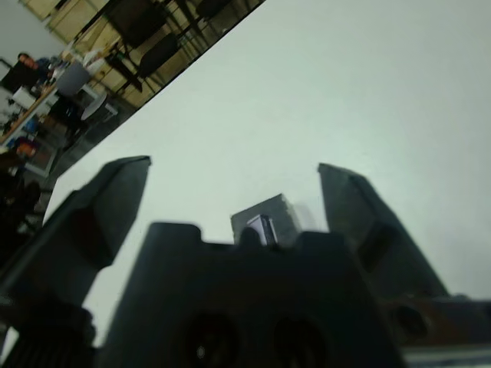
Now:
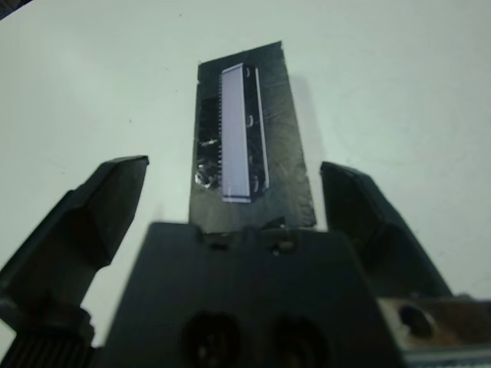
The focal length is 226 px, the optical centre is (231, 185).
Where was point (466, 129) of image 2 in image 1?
[437, 236]
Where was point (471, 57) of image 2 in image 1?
[429, 168]
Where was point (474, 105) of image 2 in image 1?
[439, 213]
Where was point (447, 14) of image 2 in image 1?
[402, 130]
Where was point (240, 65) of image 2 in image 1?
[258, 216]
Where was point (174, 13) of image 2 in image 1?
[202, 159]
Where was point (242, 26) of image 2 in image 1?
[252, 166]
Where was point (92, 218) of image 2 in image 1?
on the gripper
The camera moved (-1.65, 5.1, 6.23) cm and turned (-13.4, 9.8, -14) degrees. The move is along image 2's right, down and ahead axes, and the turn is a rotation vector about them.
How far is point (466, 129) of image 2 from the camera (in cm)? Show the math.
Same point in image 1: (437, 236)
Lens distortion: too large to triangulate
Depth by eye: about 10.6 cm
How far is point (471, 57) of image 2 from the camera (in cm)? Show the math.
Same point in image 1: (429, 168)
Lens distortion: too large to triangulate
Depth by eye: about 12.0 cm
